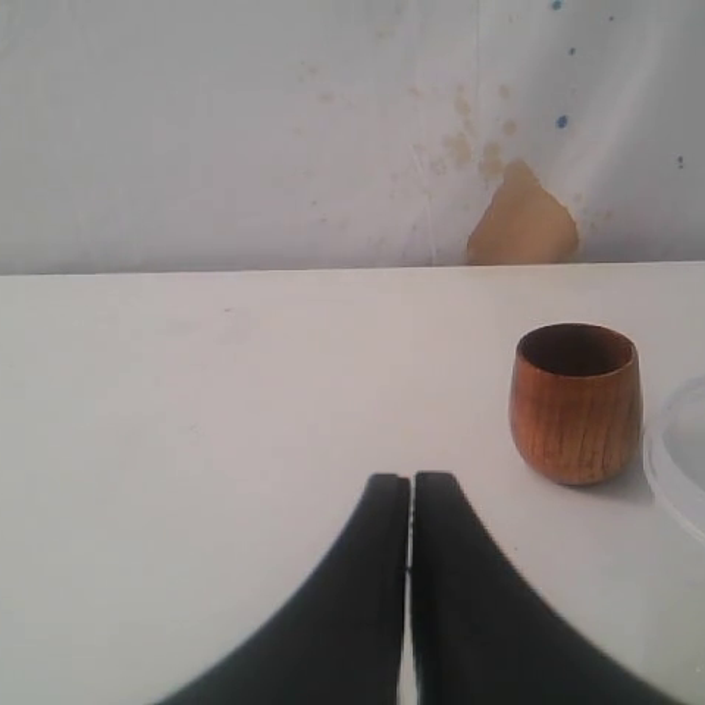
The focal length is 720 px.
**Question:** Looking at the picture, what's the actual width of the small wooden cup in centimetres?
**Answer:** 7.3 cm

